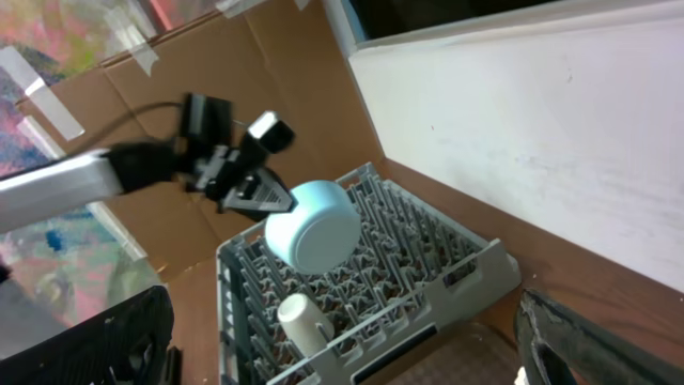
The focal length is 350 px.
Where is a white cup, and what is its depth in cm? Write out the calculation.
Pixel: (300, 314)
Opposite edges: (288, 338), (320, 309)
Size in the image = sqrt((320 - 288)^2 + (338 - 309)^2) = 43 px
Real size: about 6.6 cm
Distance from the camera = focal length * real size / size in the image = 350 * 6.6 / 43 = 53.7 cm
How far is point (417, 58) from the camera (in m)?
0.73
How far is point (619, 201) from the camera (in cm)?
46.6
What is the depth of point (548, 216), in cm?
60.9
